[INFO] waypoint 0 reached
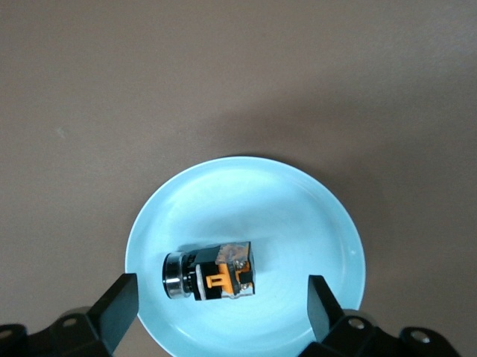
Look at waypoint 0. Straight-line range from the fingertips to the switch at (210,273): 4.3 cm.
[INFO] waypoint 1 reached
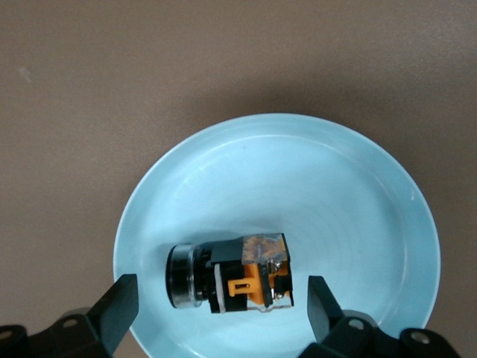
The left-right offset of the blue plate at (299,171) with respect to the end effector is 4.4 cm to the right.
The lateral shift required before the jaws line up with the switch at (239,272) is 0.9 cm to the right.
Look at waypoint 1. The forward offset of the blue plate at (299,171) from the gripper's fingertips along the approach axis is 0.7 cm.
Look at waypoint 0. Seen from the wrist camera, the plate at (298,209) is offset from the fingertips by 5.5 cm to the right.
